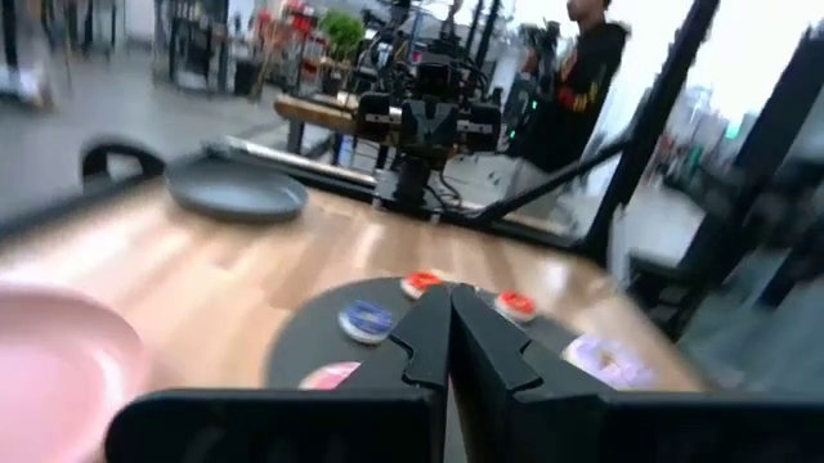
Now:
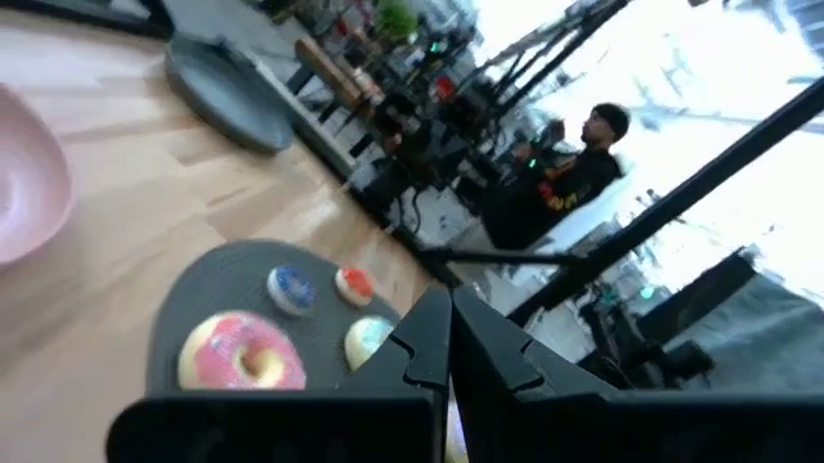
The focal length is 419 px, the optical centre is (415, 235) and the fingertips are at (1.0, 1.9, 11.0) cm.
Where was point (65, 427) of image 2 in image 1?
out of view
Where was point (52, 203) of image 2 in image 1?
[131, 362]
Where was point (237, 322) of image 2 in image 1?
[325, 375]
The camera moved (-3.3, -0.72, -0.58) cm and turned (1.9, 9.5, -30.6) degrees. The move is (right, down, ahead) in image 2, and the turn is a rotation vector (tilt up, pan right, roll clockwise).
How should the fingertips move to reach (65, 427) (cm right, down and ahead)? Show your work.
Same point in image 1: out of view, so can't triangulate
Depth: about 19.4 cm
Right of the camera: about -16.4 cm
Down from the camera: about 9.0 cm
Offset = (right, down, depth) - fingertips = (-16.4, 9.0, 19.4) - (1.0, 1.9, 11.0) = (-17.4, 7.1, 8.4) cm
Between the fingers? no
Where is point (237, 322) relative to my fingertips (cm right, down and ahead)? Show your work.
Same point in image 1: (325, 375)
Lens distortion: small
With the camera's turn undone = (325, 375) rotated by (-1.9, -9.5, 30.6) degrees = (182, 310)
Shift in x = 182 - 237 = -55 px
Pixels from centre = 182 - 415 = -233 px
Depth = (focal length * move right - pixels from centre * move ahead) / shift = (419 * (-3.3) - (-233) * (-0.58)) / (-55) = (-1382.7 - 135.14) / (-55) = -1517.84 / (-55) = 27.6 cm
Right of the camera = (x - centre x) * depth / focal length = (237 - 415) * 27.6 / 419 = -11.7 cm
Down from the camera = (y - centre y) * depth / focal length = (322 - 235) * 27.6 / 419 = 5.7 cm
Offset = (right, down, depth) - fingertips = (-11.7, 5.7, 27.6) - (1.0, 1.9, 11.0) = (-12.7, 3.8, 16.6) cm
Between the fingers? no
